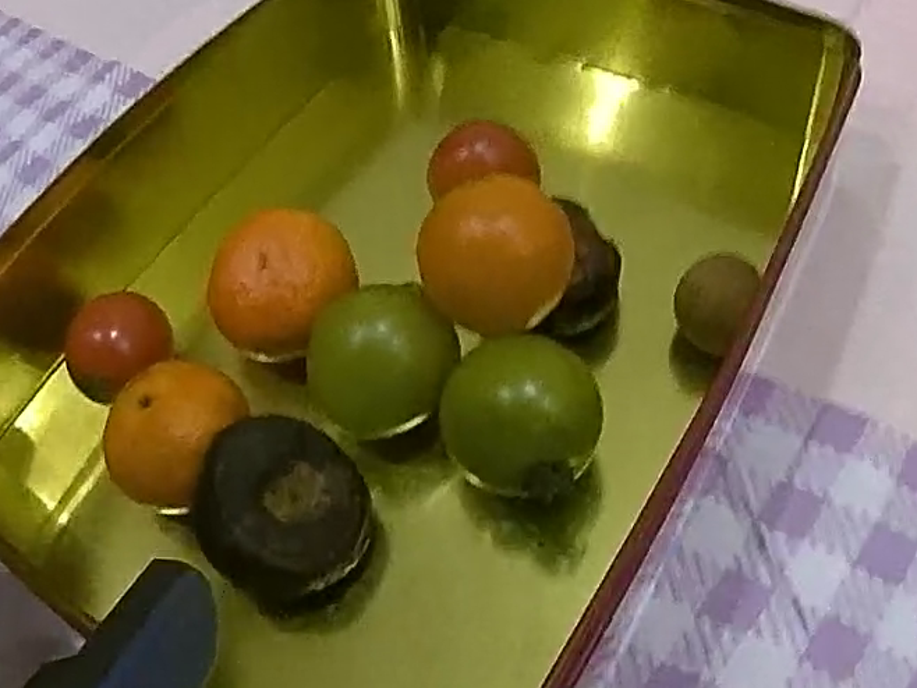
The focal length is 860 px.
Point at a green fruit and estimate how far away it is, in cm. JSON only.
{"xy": [521, 404], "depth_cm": 16.8}
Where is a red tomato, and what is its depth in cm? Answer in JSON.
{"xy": [119, 334], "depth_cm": 19.1}
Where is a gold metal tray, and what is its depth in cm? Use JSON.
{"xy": [684, 109], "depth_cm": 26.9}
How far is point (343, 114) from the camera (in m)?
0.270
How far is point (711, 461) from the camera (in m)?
0.195
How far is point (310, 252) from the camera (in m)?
0.201
